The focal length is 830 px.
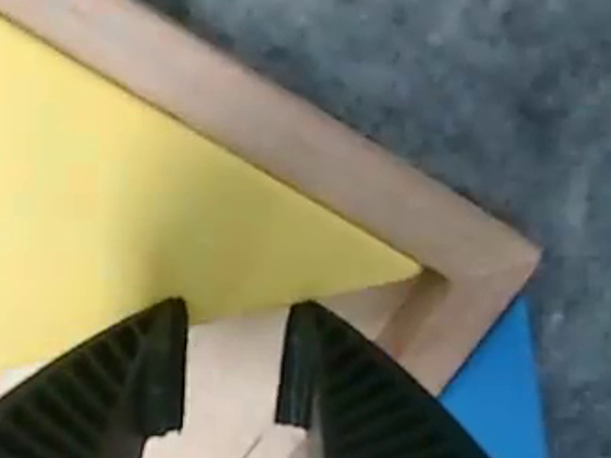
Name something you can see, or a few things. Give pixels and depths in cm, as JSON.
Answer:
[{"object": "square wooden tray", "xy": [85, 8], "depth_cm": 10.0}, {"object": "small light-blue triangle", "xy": [499, 396], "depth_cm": 12.8}]

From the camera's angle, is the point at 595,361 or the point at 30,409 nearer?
the point at 30,409

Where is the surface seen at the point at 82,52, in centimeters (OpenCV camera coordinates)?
(-2.8, -2.2, 10.3)

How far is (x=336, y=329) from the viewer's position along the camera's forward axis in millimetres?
116

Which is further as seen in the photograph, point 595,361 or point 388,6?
point 595,361

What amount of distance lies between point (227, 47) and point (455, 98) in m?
0.03

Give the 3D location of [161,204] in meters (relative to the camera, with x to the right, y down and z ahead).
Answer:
(-0.020, -0.003, 0.114)

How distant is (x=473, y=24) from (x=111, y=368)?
66 millimetres

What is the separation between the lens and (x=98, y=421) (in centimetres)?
9.7

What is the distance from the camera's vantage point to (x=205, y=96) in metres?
0.11

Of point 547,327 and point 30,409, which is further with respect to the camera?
point 547,327

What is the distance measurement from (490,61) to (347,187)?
2.6 centimetres

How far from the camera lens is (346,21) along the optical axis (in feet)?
0.37

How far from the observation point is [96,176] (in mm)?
111

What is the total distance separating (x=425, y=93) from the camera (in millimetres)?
117

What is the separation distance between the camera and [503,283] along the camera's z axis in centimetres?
12.1

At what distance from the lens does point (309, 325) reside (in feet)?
0.38
